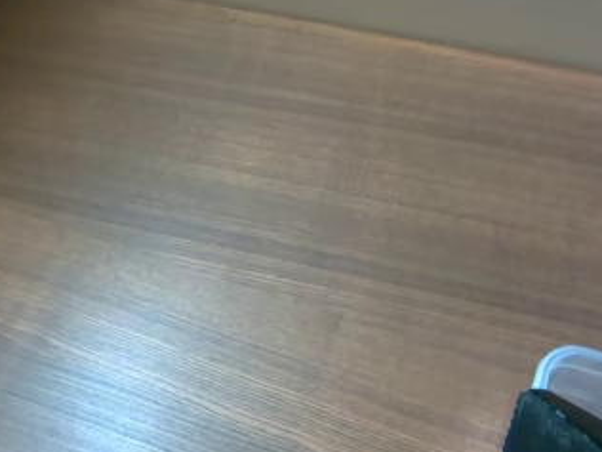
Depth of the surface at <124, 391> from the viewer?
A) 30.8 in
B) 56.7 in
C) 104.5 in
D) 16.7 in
D
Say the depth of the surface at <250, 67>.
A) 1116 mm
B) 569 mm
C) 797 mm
B
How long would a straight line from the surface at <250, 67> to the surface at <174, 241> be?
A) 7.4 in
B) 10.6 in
A
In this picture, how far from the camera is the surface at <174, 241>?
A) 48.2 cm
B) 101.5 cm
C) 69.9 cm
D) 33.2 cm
A
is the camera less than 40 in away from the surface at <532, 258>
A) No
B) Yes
B
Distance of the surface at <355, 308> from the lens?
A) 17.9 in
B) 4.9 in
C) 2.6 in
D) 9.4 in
A
